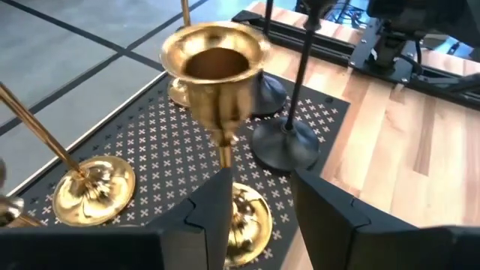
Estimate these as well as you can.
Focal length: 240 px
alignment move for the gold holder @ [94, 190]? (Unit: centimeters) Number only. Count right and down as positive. [-13.1, 5.3]
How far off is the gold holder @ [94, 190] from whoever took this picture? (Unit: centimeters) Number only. 19.7
